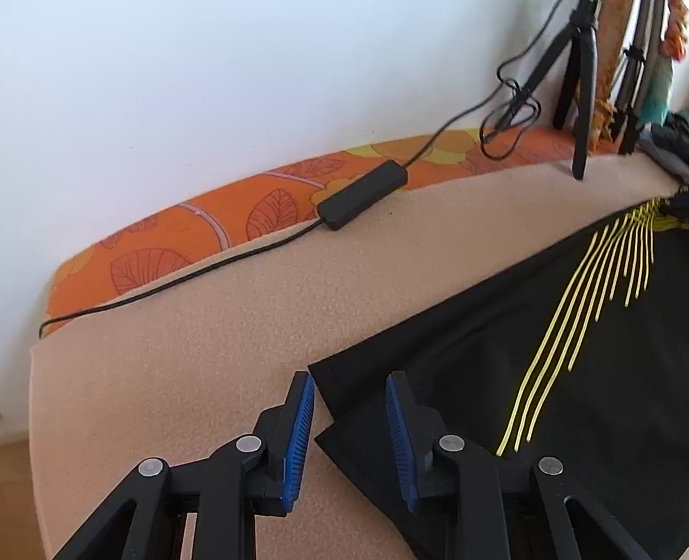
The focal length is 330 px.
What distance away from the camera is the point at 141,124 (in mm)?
200

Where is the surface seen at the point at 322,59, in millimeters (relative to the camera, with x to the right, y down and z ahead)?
(-18, -175, 220)

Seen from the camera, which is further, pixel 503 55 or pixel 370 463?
pixel 503 55

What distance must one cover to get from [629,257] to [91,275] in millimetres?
446

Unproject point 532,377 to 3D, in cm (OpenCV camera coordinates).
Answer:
(9.7, 4.9, 14.5)

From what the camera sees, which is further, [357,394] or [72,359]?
[72,359]

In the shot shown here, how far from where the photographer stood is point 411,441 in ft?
0.258

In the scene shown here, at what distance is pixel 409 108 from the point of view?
0.282 m

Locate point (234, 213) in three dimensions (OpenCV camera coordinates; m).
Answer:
(-0.087, -0.053, 0.250)

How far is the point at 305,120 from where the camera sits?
0.260 metres

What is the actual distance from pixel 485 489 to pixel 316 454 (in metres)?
0.099

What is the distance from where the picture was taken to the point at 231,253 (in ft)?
0.719

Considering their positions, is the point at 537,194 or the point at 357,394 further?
the point at 537,194

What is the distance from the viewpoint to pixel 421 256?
0.678ft

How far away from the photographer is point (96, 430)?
0.471 ft

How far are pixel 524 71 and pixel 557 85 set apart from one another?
61 mm

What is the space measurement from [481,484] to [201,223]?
0.837ft

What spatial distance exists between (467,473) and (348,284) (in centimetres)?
14.3

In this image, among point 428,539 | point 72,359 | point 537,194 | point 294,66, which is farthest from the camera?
point 537,194

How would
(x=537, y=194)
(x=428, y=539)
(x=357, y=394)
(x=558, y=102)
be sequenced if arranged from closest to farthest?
(x=428, y=539), (x=357, y=394), (x=537, y=194), (x=558, y=102)

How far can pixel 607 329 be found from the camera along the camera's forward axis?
0.156 meters

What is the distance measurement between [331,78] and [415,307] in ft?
0.642

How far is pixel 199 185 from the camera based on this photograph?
0.871 feet
